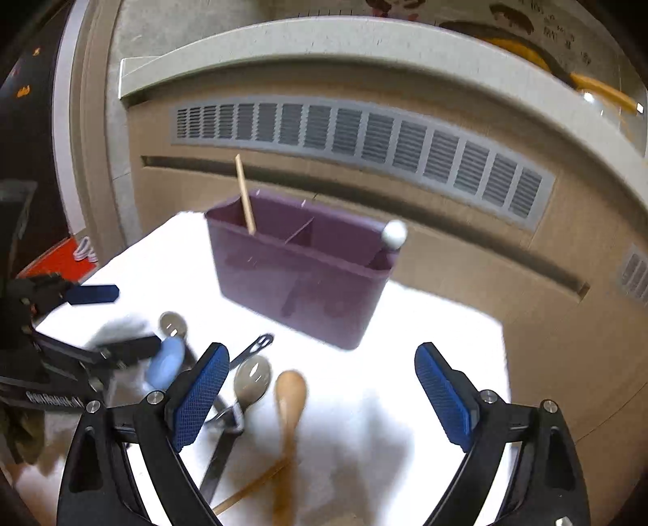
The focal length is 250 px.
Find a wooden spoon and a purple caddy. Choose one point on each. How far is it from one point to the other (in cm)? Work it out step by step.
Wooden spoon: pixel (289, 398), depth ≈ 18.8 cm
Purple caddy: pixel (299, 279), depth ≈ 20.5 cm
Gap across the image ≈ 9.9 cm
Depth gap = 20.5 - 18.8 = 1.7 cm
Total distance = sqrt(gap across the image^2 + depth gap^2) = sqrt(9.9^2 + 1.7^2) = 10.0 cm
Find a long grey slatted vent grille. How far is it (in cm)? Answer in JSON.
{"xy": [364, 137], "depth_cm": 24.9}
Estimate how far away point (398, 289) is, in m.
0.324
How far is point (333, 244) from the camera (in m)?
0.258
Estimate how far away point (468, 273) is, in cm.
28.2
